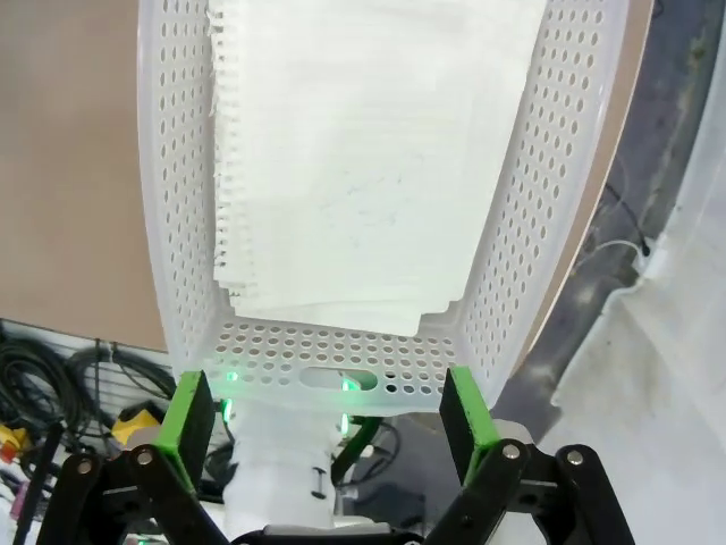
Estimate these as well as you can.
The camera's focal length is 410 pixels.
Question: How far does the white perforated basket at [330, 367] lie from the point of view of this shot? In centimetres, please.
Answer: 27.7 centimetres.

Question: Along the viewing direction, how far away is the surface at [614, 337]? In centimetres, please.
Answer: 132.3 centimetres.

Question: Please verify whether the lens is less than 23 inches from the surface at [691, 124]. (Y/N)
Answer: N.

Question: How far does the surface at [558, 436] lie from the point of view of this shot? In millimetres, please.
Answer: 1522 millimetres.

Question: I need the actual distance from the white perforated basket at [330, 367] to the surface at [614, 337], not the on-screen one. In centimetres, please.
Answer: 142.2 centimetres.

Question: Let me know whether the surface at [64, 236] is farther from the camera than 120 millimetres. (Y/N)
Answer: Y.

